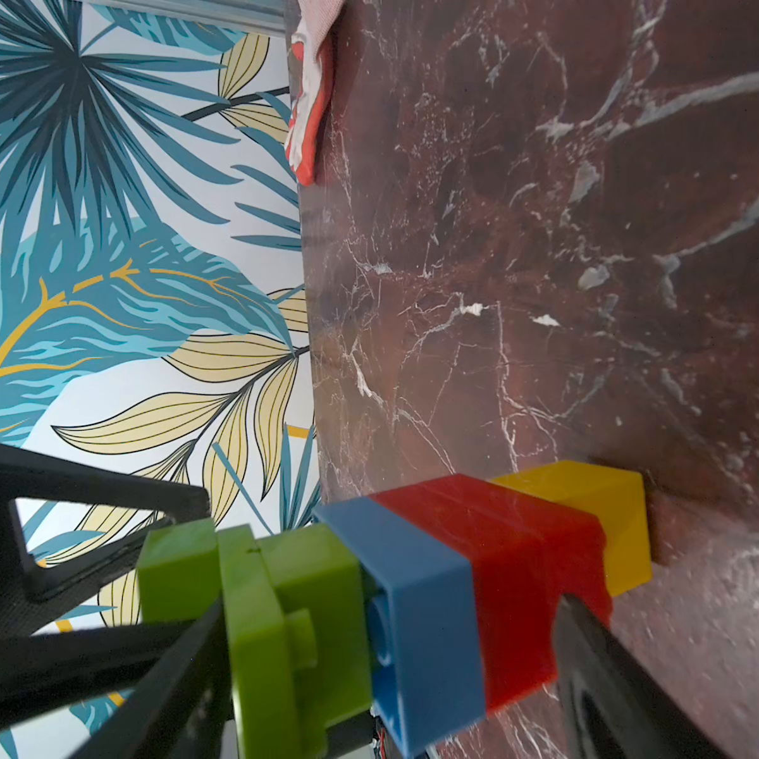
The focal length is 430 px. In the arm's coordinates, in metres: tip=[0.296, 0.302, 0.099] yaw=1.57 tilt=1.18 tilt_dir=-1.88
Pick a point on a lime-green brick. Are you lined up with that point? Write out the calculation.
Lime-green brick: pixel (177, 562)
Going straight down, the gripper lands at: (395, 616)
Error right in the image ≈ -0.035 m
Error up in the image ≈ 0.002 m
Image right, in the arm's axes = (cos(yaw), sin(yaw)) = (cos(1.57), sin(1.57)) = (0.001, 1.000)
Image up, in the arm's axes = (-sin(yaw), cos(yaw)) = (-1.000, 0.001)
Move = error right · image right + error up · image up = -0.035 · (0.001, 1.000) + 0.002 · (-1.000, 0.001) = (-0.002, -0.035) m
New position = tip + move = (0.296, 0.302) + (-0.002, -0.035) = (0.294, 0.267) m
Distance to move = √((-0.002)² + (-0.035)²) = 0.035 m
Lined up (within 0.02 m)? 0.035 ≥ 0.02, so no
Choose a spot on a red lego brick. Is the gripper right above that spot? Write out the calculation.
Red lego brick: pixel (531, 544)
Going straight down, the gripper lands at: (395, 616)
Error right in the image ≈ 0.006 m
Error up in the image ≈ 0.012 m
Image right, in the arm's axes = (cos(yaw), sin(yaw)) = (cos(1.57), sin(1.57)) = (0.001, 1.000)
Image up, in the arm's axes = (-sin(yaw), cos(yaw)) = (-1.000, 0.001)
Move = error right · image right + error up · image up = 0.006 · (0.001, 1.000) + 0.012 · (-1.000, 0.001) = (-0.012, 0.006) m
New position = tip + move = (0.296, 0.302) + (-0.012, 0.006) = (0.284, 0.308) m
Distance to move = √((-0.012)² + 0.006²) = 0.013 m
Lined up (within 0.02 m)? 0.013 < 0.02, so yes
